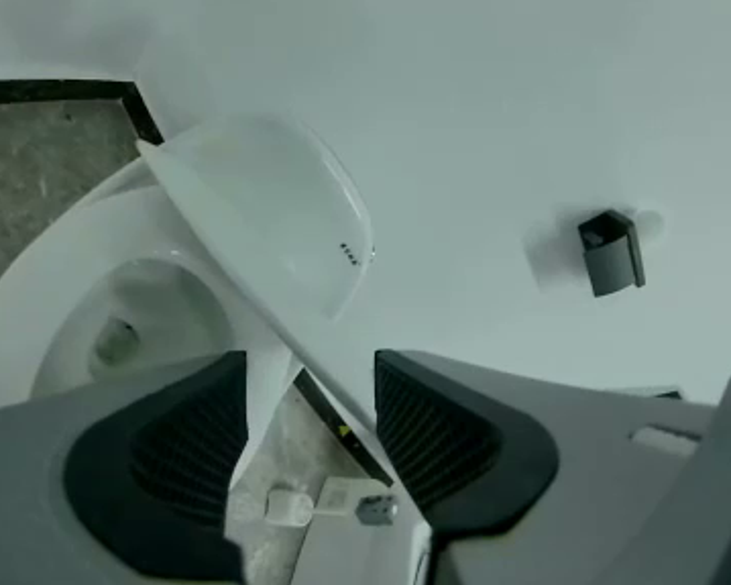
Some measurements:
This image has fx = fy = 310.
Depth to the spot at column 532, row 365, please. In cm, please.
93.9 cm
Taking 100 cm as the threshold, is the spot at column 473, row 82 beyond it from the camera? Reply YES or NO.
NO
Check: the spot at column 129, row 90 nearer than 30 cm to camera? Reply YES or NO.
NO
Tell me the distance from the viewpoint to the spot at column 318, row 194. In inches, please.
19.0 in
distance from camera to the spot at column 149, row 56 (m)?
0.621 m
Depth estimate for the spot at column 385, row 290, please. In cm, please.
88.7 cm
